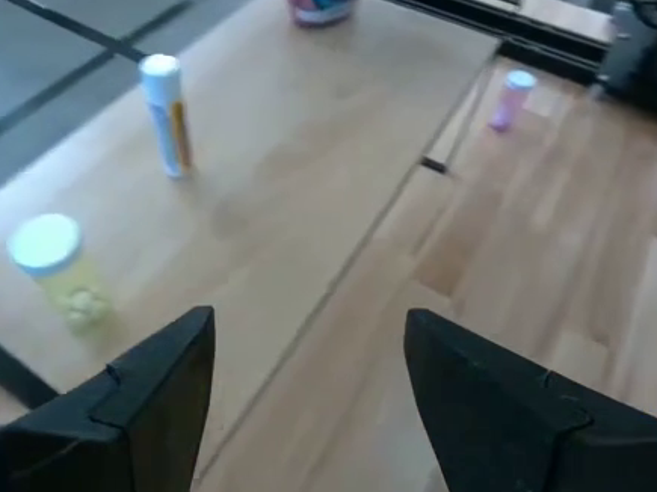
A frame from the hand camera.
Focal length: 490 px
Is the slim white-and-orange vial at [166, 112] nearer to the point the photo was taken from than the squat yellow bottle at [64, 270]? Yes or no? no
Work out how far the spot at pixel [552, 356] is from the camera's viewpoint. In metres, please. 0.411 m
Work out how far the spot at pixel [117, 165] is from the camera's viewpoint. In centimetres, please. 28.9 cm
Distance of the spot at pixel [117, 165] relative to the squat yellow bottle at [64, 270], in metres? 0.124 m
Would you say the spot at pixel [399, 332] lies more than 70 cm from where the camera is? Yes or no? no
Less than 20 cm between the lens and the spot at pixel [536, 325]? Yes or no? no
